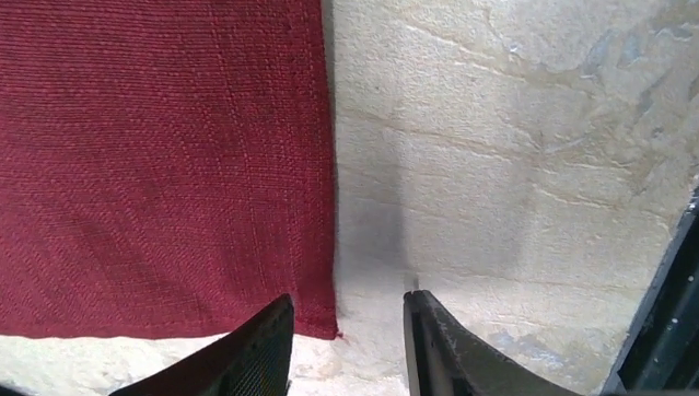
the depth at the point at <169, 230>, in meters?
0.143 m

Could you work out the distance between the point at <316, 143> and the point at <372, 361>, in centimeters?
9.5 cm

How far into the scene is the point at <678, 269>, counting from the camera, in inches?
5.6 in

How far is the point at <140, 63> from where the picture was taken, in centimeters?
11.5 cm

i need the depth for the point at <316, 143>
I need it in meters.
0.124 m

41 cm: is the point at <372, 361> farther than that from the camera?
no

